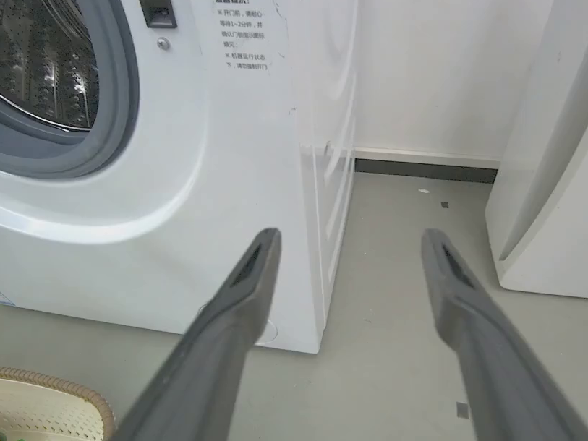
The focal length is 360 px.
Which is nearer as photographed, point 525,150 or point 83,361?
point 525,150

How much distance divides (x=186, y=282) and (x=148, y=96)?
23.8cm

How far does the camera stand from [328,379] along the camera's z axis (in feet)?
1.750

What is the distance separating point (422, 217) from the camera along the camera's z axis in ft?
2.534

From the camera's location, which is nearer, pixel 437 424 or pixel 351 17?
pixel 437 424

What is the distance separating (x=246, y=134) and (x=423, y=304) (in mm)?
467

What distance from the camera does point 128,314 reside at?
0.580 metres

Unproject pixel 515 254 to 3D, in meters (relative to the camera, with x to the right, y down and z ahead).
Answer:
(0.361, 0.056, 0.540)

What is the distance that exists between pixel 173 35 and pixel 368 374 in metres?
0.494

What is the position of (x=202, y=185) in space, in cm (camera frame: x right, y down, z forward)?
(-8.3, -3.3, 34.6)

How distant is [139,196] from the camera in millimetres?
410

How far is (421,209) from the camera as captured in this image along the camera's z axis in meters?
0.796

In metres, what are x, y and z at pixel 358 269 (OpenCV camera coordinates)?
(0.126, 0.095, 0.686)

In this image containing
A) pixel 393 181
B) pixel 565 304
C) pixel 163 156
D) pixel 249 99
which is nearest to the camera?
pixel 249 99

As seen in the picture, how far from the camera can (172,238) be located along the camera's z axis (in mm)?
413

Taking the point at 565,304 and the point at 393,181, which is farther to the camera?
the point at 393,181

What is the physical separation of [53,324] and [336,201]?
0.534m

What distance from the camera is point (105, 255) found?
46.8 cm

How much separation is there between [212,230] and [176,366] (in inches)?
12.75

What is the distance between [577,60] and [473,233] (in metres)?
0.414

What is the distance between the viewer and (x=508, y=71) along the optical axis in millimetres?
652

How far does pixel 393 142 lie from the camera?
84.0cm

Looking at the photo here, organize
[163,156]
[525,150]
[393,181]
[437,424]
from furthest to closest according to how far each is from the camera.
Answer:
[393,181], [525,150], [437,424], [163,156]
